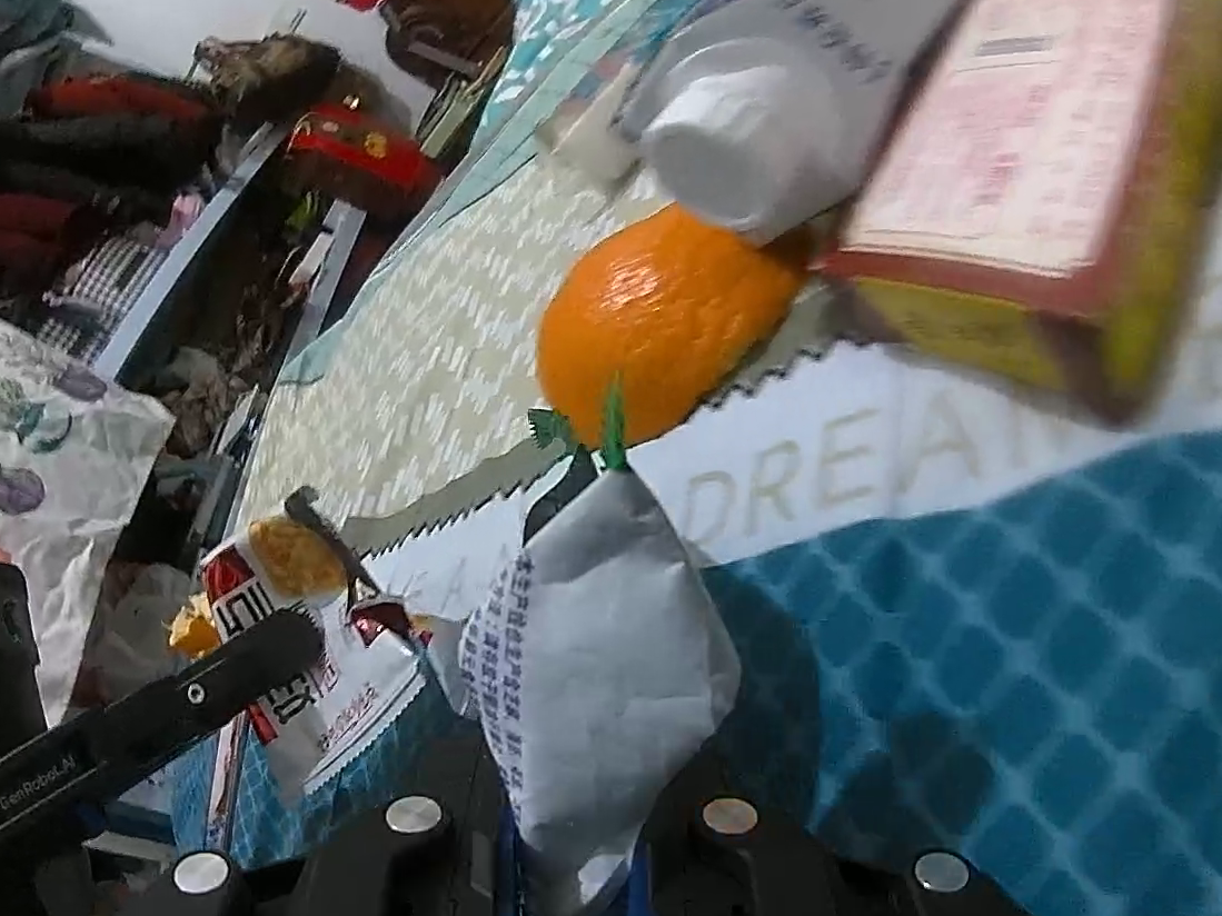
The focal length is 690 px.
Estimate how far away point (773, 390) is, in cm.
14.4
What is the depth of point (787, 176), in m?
0.105
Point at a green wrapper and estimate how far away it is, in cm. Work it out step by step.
Pixel: (597, 654)
Opposite edges: (453, 644), (678, 767)
Size in pixels = √((678 − 453)² + (767 − 644)²) = 256 px
Physical size ≈ 3.2 cm
Depth = focal length × physical size ÷ size in pixels = 690 × 3.2 ÷ 256 = 8.6 cm
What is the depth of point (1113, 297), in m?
0.063
